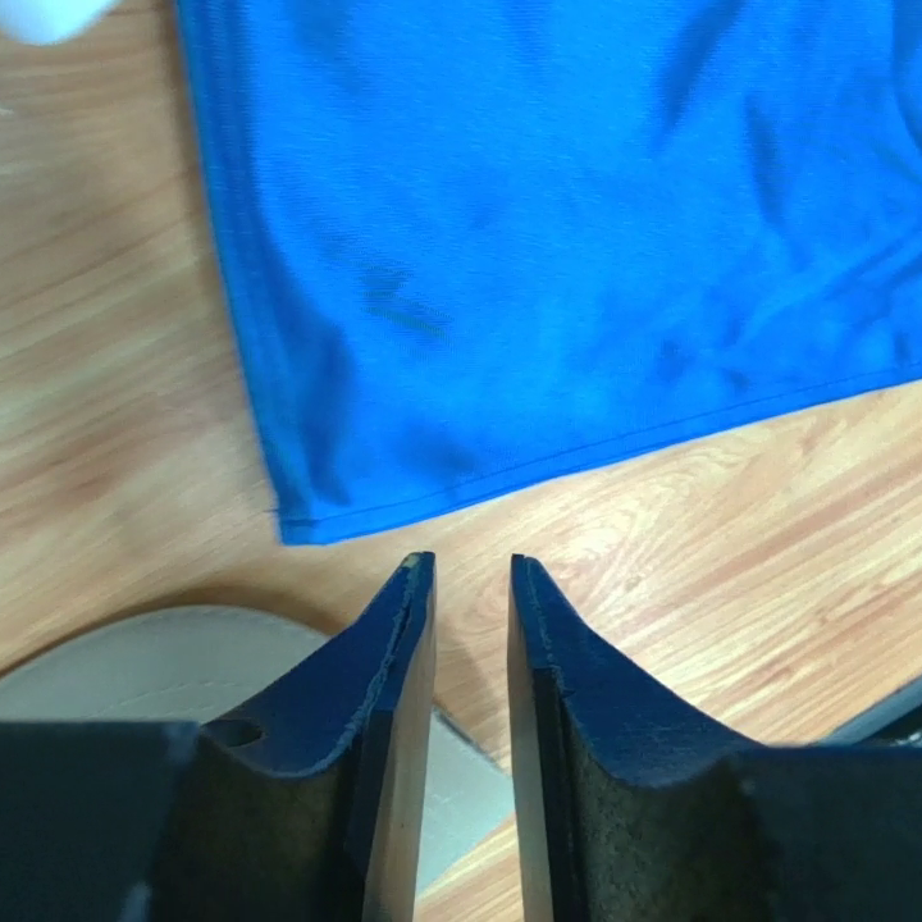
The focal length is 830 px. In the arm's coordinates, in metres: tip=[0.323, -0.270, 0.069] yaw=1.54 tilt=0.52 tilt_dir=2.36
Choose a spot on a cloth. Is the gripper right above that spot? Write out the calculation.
Cloth: at (615, 226)
Going straight down, the gripper lands at: (386, 438)
Error right in the picture ~ 0.057 m
Error up in the picture ~ 0.045 m
Picture right, in the arm's axes = (cos(yaw), sin(yaw)) = (cos(1.54), sin(1.54)) = (0.031, 1.000)
Picture up, in the arm's axes = (-sin(yaw), cos(yaw)) = (-1.000, 0.031)
Move = error right * picture right + error up * picture up = 0.057 * (0.031, 1.000) + 0.045 * (-1.000, 0.031) = (-0.043, 0.058) m
Goal = tip + move = (0.323, -0.270) + (-0.043, 0.058) = (0.280, -0.212) m
Distance to move = sqrt((-0.043)**2 + 0.058**2) = 0.072 m
Lined up (within 0.02 m)? 0.072 >= 0.02, so no
